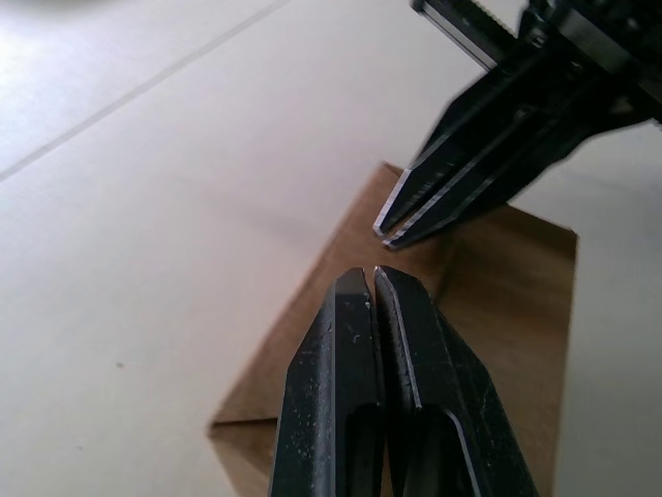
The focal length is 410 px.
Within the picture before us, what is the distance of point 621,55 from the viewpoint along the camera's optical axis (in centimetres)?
10.5

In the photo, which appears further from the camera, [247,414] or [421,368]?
[247,414]

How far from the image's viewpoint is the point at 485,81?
4.62 inches

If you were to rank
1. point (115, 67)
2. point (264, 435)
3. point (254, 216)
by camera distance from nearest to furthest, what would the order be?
point (264, 435), point (254, 216), point (115, 67)

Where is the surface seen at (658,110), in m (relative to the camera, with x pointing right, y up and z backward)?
(0.089, 0.037, -0.109)

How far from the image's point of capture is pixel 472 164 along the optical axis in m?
0.109

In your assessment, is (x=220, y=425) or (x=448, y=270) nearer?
(x=220, y=425)

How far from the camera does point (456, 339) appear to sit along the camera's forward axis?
7.0 cm

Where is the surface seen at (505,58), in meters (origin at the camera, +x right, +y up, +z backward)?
(0.052, 0.056, -0.120)

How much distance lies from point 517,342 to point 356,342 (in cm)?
6.4

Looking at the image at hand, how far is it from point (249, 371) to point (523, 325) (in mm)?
75

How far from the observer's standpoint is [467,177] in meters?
0.108

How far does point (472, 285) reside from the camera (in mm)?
117

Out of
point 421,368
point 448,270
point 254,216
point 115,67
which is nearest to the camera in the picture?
point 421,368

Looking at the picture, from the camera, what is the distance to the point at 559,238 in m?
0.131

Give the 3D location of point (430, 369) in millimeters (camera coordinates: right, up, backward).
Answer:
(15, -18, -61)

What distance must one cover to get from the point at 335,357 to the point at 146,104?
0.864 feet

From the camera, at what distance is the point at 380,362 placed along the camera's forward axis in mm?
64

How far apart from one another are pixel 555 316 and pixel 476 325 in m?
0.026

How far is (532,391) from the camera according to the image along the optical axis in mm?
101

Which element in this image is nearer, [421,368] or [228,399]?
[421,368]

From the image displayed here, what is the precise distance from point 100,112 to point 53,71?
0.061 m

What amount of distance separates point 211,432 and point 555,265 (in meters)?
0.108
